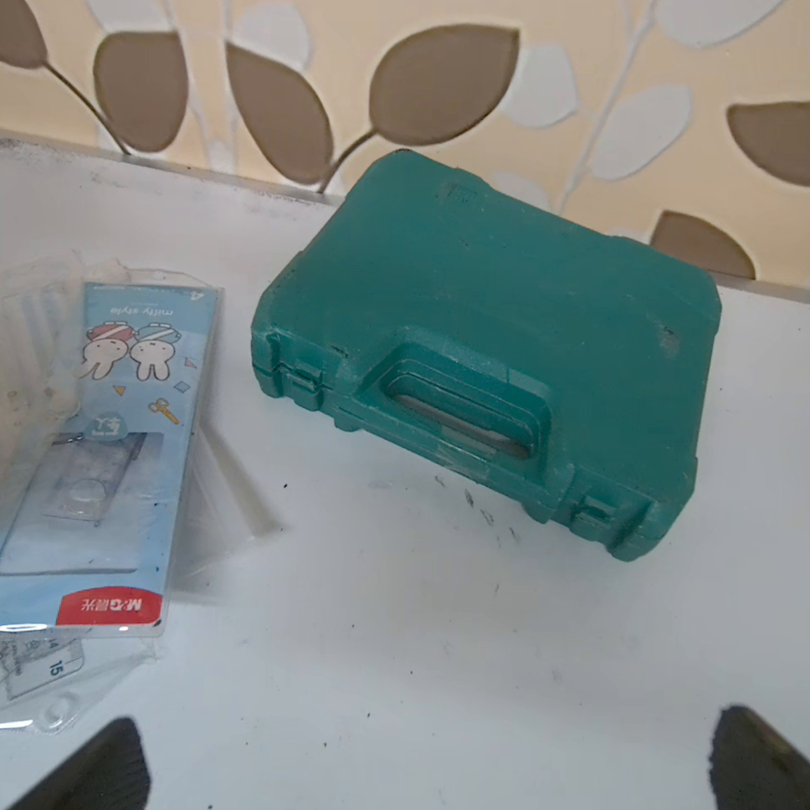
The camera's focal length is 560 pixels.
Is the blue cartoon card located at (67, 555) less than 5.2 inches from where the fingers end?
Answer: Nope
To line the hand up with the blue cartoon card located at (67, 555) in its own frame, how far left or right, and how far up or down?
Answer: Left 6.7 inches, down 3.2 inches
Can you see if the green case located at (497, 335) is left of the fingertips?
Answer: Nope
